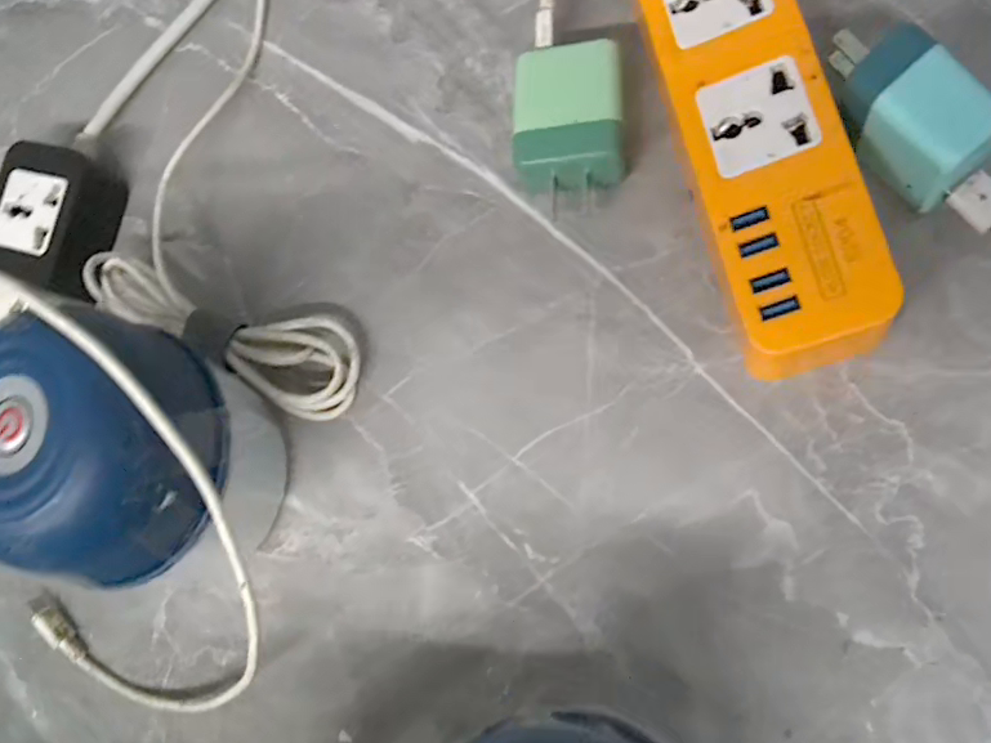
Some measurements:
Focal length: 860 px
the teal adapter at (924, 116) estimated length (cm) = 6
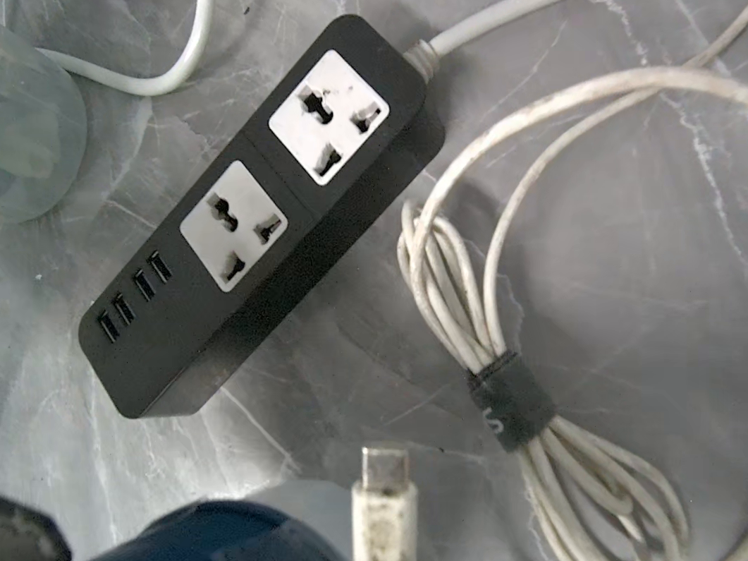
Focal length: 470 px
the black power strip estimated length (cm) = 16
